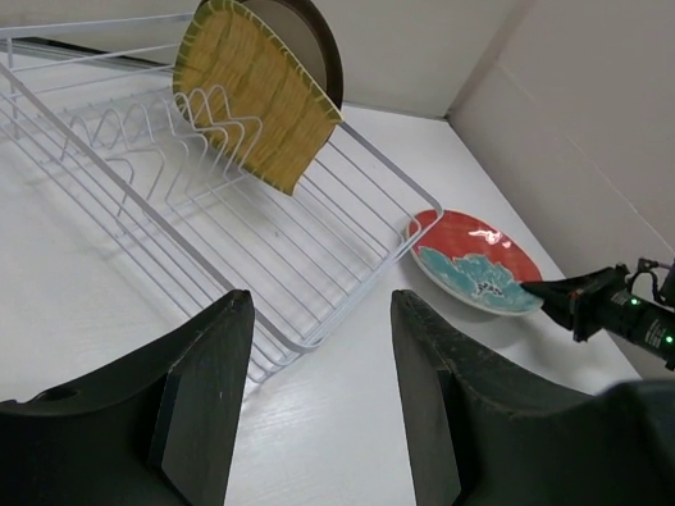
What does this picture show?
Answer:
A robot's wrist camera looks past two black gripper fingers at a white wire dish rack holding dishes, with a red and teal plate beside it and another gripper touching that plate.
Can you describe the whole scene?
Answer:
A white wire dish rack stands on a white surface, holding a yellow, wood-patterned square plate and a dark round item behind it. To the right, a second black gripper is at the edge of a red plate with a teal flower-like design. Two black gripper fingers fill the foreground, and pale walls are in the background.
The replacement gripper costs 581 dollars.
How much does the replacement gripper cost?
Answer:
581 dollars
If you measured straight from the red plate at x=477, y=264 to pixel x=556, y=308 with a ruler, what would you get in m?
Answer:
0.119 m
